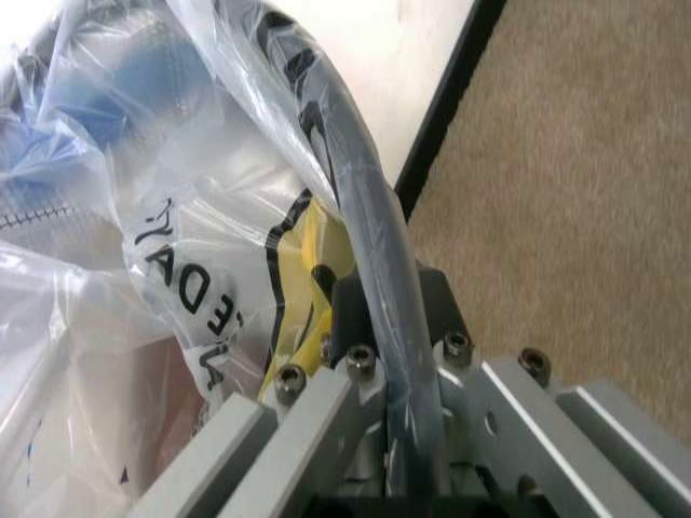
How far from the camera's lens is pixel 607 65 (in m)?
0.390

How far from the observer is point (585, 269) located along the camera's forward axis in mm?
375

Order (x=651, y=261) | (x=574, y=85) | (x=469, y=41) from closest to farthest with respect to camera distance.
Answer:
(x=651, y=261) → (x=574, y=85) → (x=469, y=41)

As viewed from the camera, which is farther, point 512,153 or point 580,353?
point 512,153

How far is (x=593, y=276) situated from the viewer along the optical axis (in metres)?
0.369

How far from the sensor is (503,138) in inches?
18.49

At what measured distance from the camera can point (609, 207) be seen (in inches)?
14.47

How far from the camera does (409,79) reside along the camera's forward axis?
479mm

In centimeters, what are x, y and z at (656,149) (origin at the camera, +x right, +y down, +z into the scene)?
(31.5, -8.5, 34.6)

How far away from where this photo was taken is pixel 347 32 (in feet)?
1.355

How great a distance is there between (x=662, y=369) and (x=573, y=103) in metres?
0.236

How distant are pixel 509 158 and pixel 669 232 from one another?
18.0cm

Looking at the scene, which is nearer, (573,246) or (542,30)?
(573,246)

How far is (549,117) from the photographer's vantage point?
430 mm

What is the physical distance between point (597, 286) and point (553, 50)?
0.765ft

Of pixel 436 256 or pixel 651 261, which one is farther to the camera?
pixel 436 256

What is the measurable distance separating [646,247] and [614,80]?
0.481 ft

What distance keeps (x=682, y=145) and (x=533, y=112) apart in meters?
0.152

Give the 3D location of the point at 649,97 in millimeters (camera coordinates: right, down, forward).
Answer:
(317, -128, 357)

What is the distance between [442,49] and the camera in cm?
48.6

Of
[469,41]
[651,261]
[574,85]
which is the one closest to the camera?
[651,261]

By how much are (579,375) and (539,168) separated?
188 millimetres

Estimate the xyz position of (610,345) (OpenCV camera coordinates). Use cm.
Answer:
(26.8, 6.2, 34.6)
